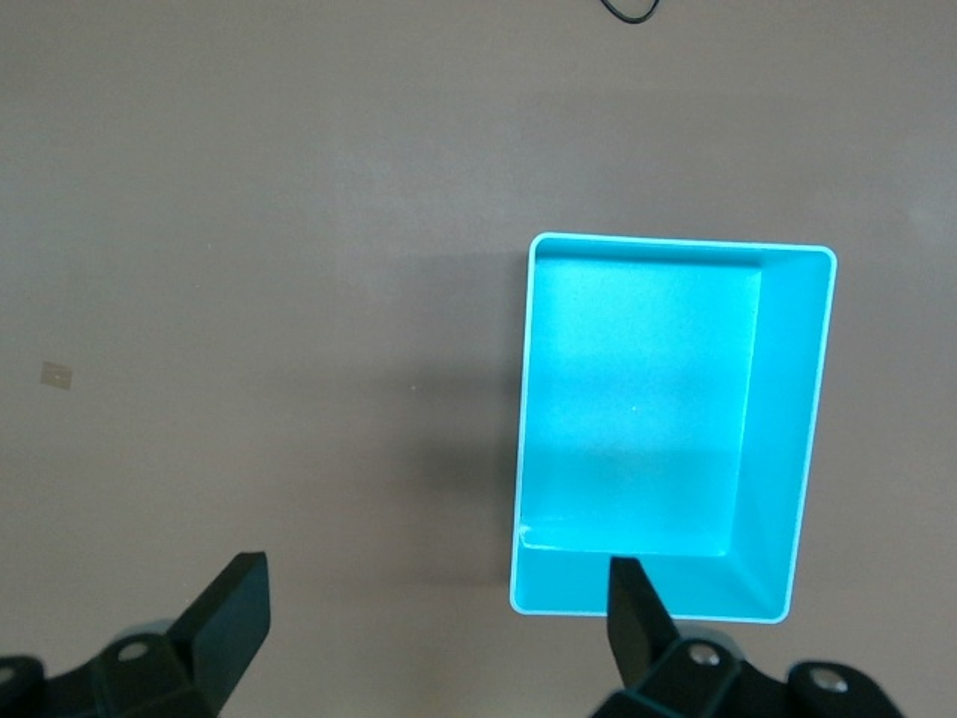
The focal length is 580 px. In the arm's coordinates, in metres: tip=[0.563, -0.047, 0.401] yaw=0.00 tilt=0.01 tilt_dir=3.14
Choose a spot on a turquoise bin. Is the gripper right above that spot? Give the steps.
Turquoise bin: pixel (676, 350)
Going straight down, the gripper lands at: (472, 375)
Gap right in the image ≈ 0.196 m
Gap up in the image ≈ 0.022 m
Image right, in the arm's axes = (cos(yaw), sin(yaw)) = (cos(0.00), sin(0.00)) = (1.000, 0.000)
Image up, in the arm's axes = (-sin(yaw), cos(yaw)) = (0.000, 1.000)
Move = gap right × image right + gap up × image up = 0.196 × (1.000, 0.000) + 0.022 × (0.000, 1.000) = (0.196, 0.022) m
Goal = tip + move = (0.563, -0.047) + (0.196, 0.022) = (0.759, -0.025) m
Length of the move = √(0.196² + 0.022²) = 0.197 m
Lined up (within 0.02 m)? 0.197 ≥ 0.02, so no
